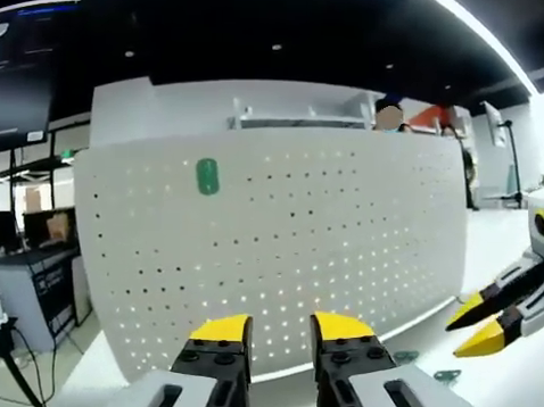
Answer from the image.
**Question:** The point at (372,212) or the point at (187,259), which one's closer? Answer in a sentence.
**Answer:** In this photo, of the point at (187,259) and the point at (372,212), the one closer to the camera is the point at (187,259).

**Question:** Now determine: the point at (299,93) or the point at (476,129), which is farther from the camera? Answer in a sentence.
**Answer:** Between the point at (476,129) and the point at (299,93), the one that lies farther from the camera is the point at (476,129).

**Question:** How far off is the point at (76,204) from whoever took this picture, in cm? Answer in a sentence.
**Answer:** The camera is separated from the point at (76,204) by 24.6 centimetres.

**Question:** Please identify which of the point at (90,105) and the point at (322,166) is nearest the camera. Answer in a sentence.
**Answer:** Between the point at (90,105) and the point at (322,166), the one more in the foreground is the point at (322,166).

**Question:** Now find how far the point at (322,166) is from the point at (187,259). Use cm. Answer in a sentence.
**Answer:** The direct distance between the point at (187,259) and the point at (322,166) works out to 21.7 centimetres.

